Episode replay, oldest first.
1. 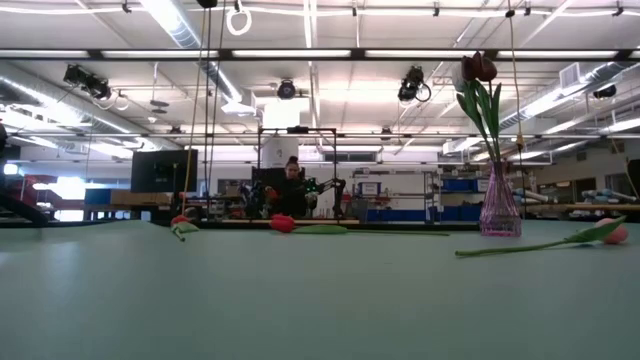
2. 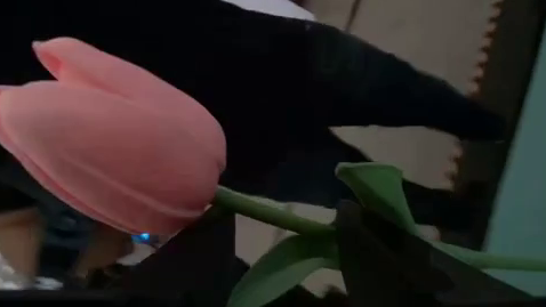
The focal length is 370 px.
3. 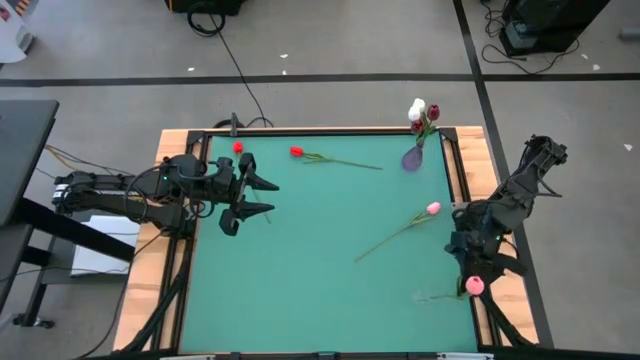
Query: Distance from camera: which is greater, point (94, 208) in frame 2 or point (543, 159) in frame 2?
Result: Point (543, 159) in frame 2 is farther.
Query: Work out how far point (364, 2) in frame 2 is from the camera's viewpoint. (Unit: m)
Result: Around 2.425 m.
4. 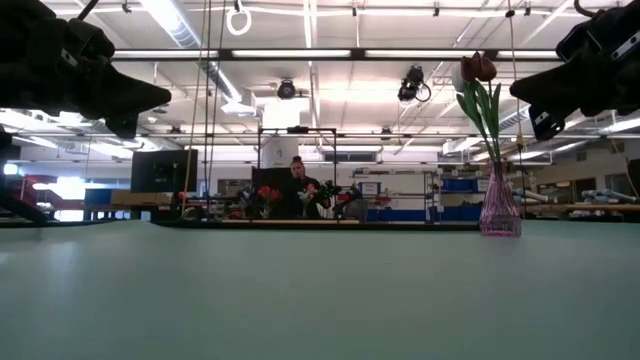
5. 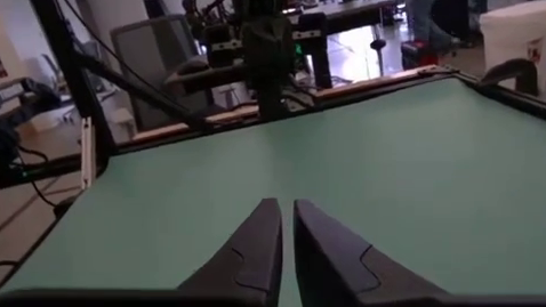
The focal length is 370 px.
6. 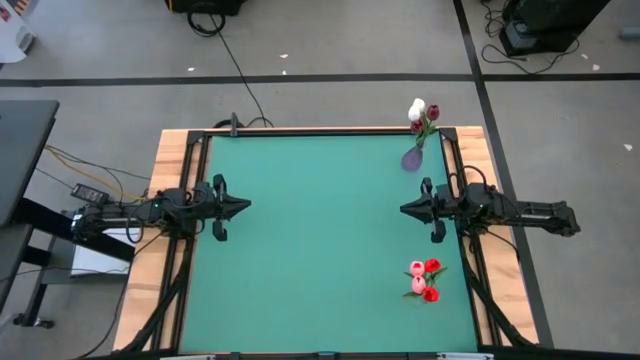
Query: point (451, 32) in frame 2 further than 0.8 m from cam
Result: yes
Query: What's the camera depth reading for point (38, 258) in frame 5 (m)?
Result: It's roughly 0.472 m from the lens.
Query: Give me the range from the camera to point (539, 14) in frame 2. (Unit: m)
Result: I'd say 0.373 m.
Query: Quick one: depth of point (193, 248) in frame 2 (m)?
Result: That's 0.073 m.
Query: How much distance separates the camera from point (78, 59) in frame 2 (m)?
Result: The camera is 0.104 m from point (78, 59) in frame 2.
